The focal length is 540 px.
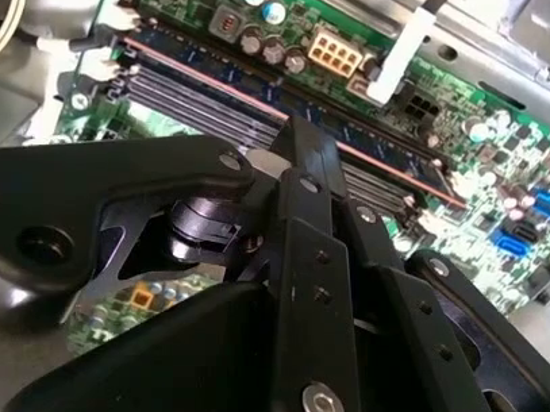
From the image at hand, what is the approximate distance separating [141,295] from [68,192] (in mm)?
194

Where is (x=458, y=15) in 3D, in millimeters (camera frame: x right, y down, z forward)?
(76, -79, 214)

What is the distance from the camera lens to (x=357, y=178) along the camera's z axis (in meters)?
0.230

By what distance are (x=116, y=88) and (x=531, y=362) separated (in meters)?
0.165

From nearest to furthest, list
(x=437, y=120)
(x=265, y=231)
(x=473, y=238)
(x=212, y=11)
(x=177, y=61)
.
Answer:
(x=265, y=231) → (x=177, y=61) → (x=212, y=11) → (x=437, y=120) → (x=473, y=238)

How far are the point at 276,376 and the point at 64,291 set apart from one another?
28 millimetres

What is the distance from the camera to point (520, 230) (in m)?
0.244

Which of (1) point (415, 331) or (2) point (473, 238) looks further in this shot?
(2) point (473, 238)

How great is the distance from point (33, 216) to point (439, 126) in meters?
0.186

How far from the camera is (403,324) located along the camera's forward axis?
8.7 centimetres

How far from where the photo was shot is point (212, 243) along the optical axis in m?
0.111

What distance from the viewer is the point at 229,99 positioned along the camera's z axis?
213 millimetres

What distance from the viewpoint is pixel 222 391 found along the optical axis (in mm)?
69

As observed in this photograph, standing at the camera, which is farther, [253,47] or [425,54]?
[425,54]

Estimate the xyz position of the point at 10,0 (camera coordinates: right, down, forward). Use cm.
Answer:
(-9.9, -7.7, 19.5)

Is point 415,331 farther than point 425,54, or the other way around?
point 425,54

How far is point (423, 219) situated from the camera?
0.232m

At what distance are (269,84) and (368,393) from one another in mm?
137

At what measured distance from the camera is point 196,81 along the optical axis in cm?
20.7

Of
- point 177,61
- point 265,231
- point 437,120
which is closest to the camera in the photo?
point 265,231

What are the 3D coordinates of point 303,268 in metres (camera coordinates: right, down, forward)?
(0.005, 0.010, 0.088)

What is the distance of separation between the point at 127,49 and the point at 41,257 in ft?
0.450

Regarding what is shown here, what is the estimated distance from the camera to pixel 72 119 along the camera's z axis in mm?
219
